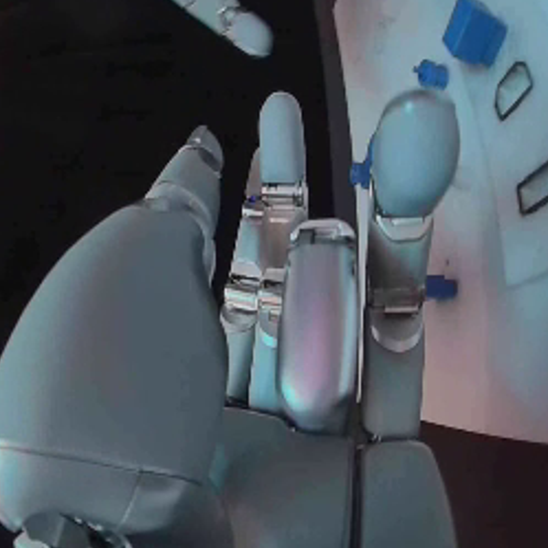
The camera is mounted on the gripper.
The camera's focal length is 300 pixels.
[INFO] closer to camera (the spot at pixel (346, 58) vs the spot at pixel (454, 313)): The spot at pixel (454, 313).
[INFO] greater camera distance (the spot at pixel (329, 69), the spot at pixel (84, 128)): The spot at pixel (84, 128).
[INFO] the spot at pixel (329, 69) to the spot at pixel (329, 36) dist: 40 millimeters.
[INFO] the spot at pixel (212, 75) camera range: 607 millimeters.
